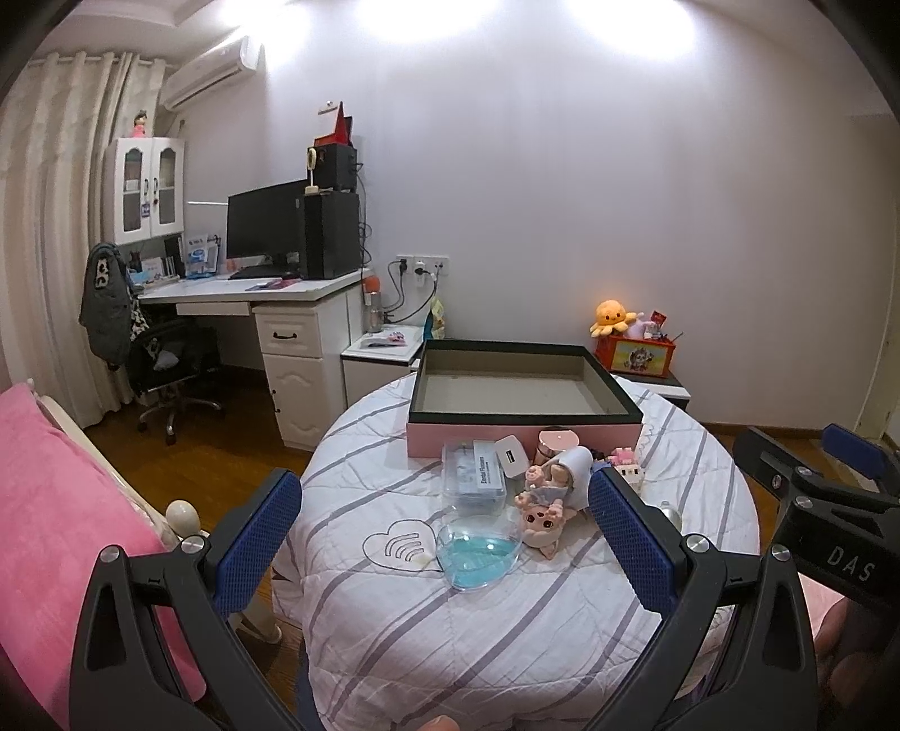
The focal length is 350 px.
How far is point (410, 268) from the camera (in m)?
1.578
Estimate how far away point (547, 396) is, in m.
0.519
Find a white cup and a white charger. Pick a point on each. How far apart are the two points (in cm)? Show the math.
White cup: pixel (574, 467), depth ~ 26.6 cm
White charger: pixel (511, 457), depth ~ 33.1 cm
Difference across the image ~ 4.2 cm
Depth difference = 33.1 - 26.6 = 6.5 cm
Straight-line distance = sqrt(difference across the image**2 + depth difference**2) = sqrt(4.2**2 + 6.5**2) = 7.7 cm
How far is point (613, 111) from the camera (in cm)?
108.8
